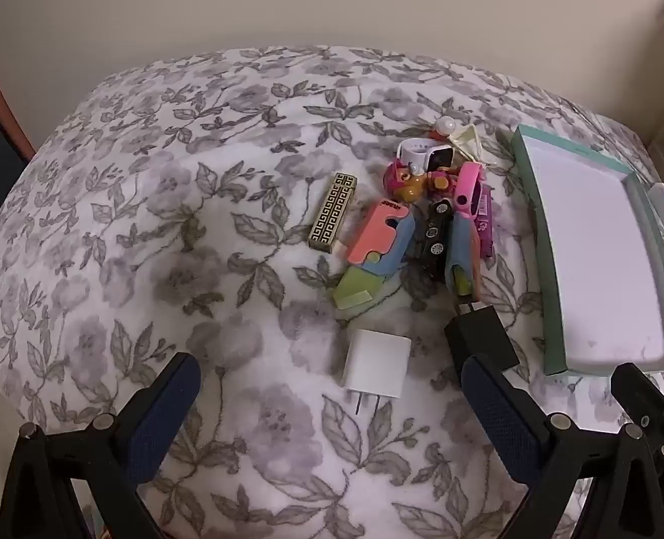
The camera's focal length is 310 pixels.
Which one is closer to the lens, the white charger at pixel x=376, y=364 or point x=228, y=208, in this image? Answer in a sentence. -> It looks like the white charger at pixel x=376, y=364 is nearer.
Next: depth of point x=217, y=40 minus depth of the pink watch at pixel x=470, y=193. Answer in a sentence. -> Point x=217, y=40 sits 24.2 centimeters further back.
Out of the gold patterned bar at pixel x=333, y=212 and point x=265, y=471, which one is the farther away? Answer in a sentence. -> The gold patterned bar at pixel x=333, y=212 is further away.
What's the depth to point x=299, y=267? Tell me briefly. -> Approximately 25.9 centimeters.
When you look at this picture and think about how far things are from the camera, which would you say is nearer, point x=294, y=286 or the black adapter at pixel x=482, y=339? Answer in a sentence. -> That's the black adapter at pixel x=482, y=339.
